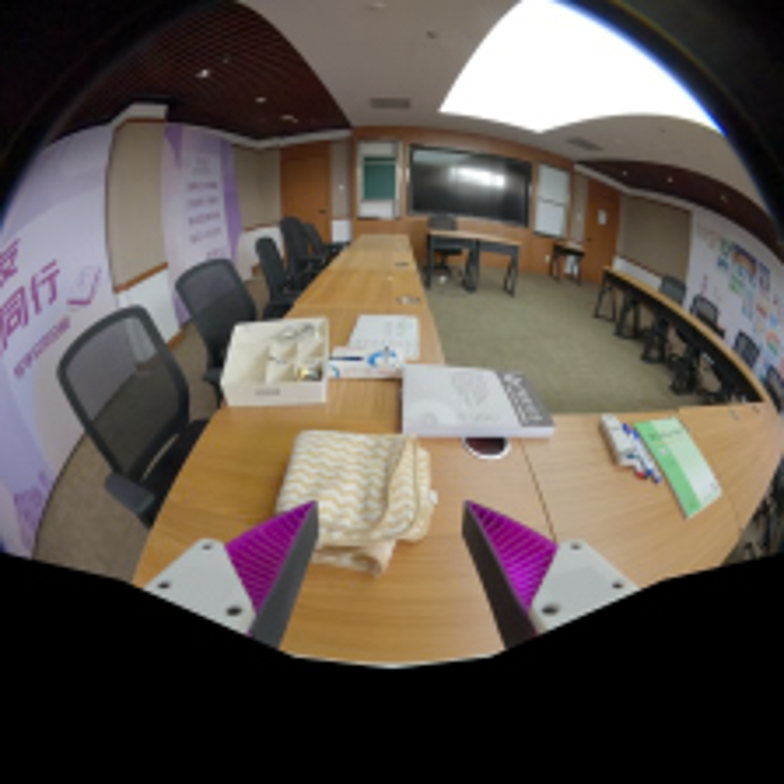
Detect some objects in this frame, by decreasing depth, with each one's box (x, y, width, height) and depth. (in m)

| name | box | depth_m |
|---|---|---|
| large black display screen | [410, 147, 122, 81] | 4.375 |
| black mesh office chair | [427, 214, 39, 62] | 4.280 |
| black mesh office chair | [301, 224, 45, 38] | 2.701 |
| black mesh office chair | [280, 217, 46, 70] | 2.256 |
| black mesh office chair | [256, 238, 45, 80] | 1.863 |
| black mesh office chair | [175, 259, 84, 147] | 1.207 |
| white storage box | [220, 318, 109, 88] | 0.583 |
| white thick book | [402, 364, 151, 74] | 0.564 |
| folded yellow striped towel | [276, 430, 158, 144] | 0.355 |

